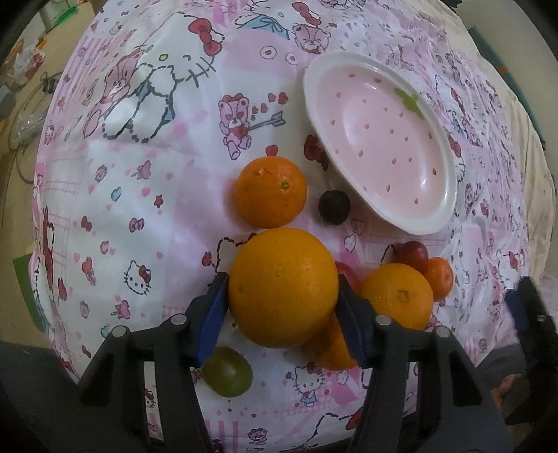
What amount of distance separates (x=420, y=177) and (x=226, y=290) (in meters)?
0.217

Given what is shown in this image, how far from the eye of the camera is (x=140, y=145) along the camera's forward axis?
0.335 ft

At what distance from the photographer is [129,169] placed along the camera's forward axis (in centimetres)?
10.0

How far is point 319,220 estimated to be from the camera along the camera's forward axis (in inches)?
5.92

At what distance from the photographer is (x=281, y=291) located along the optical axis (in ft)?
0.270

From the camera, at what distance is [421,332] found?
6.4 cm

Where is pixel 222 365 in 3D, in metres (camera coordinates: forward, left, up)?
(0.097, 0.032, -0.078)

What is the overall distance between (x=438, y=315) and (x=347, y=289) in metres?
0.162

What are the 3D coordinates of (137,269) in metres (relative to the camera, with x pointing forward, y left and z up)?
(0.098, 0.079, -0.026)

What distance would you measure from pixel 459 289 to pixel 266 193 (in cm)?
24.1

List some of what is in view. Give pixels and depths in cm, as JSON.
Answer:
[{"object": "pink cartoon-print cloth", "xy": [140, 209], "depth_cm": 10.2}, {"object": "dark round fruit", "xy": [334, 206], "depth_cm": 14.2}, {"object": "green grape", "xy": [227, 371], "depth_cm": 9.5}, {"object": "pink strawberry plate", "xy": [384, 139], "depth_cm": 18.6}, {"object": "red fruit", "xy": [412, 253], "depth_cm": 15.5}]

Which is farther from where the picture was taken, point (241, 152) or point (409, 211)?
point (409, 211)

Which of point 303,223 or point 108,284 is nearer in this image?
point 108,284

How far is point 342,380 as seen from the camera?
0.420 feet

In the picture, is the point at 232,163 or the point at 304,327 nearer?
the point at 304,327

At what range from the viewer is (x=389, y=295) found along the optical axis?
121mm

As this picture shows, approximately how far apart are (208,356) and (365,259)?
0.135 m

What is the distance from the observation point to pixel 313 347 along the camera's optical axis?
11.7 centimetres
